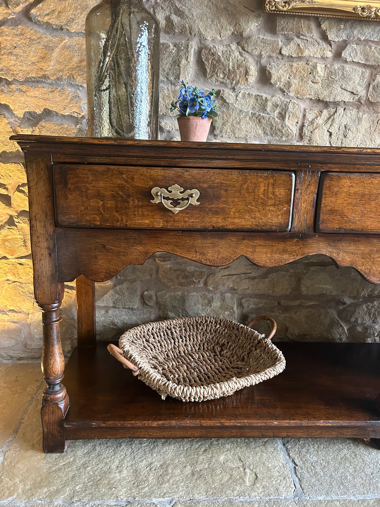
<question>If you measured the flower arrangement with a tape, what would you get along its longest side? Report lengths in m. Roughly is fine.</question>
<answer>It measures roughly 0.1m.</answer>
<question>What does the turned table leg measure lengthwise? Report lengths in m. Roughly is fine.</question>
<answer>Probably 0.4m.</answer>
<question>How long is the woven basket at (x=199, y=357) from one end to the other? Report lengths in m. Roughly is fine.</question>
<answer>0.5m, roughly.</answer>
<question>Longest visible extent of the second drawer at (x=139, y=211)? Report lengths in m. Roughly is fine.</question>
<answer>Somewhere around 0.5m.</answer>
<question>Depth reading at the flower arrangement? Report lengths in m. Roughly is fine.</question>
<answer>The camera is 1.2m from the flower arrangement.</answer>
